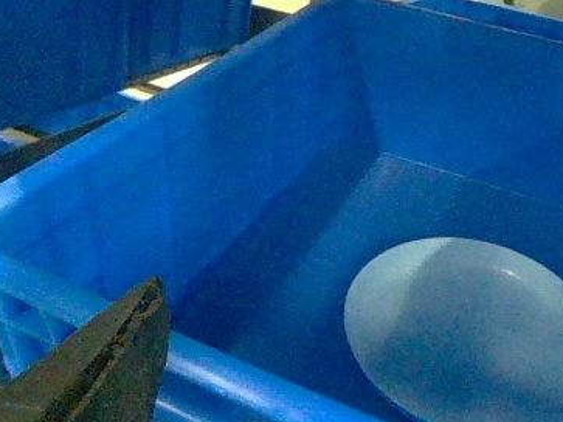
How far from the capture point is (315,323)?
471 mm

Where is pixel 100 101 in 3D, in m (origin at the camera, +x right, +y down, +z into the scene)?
(-0.224, -0.138, 0.804)

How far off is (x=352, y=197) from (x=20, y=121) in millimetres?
378

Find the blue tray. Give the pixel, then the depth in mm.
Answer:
(269,312), 475 mm

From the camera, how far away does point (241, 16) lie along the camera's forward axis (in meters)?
1.10

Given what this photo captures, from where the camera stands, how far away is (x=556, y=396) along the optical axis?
407 millimetres

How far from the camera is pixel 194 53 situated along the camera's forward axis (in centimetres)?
100.1

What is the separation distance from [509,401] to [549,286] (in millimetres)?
114

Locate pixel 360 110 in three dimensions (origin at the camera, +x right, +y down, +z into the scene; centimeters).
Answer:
(8.2, -10.4, 63.6)

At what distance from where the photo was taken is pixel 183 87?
0.39 metres

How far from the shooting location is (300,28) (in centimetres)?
51.6

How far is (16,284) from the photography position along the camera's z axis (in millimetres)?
256

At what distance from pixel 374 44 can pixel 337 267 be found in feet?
0.74

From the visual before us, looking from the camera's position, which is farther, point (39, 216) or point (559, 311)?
point (559, 311)

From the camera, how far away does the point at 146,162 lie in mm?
373

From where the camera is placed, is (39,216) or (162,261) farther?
(162,261)

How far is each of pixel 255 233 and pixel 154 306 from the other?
444 millimetres

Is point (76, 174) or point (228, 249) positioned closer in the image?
point (76, 174)
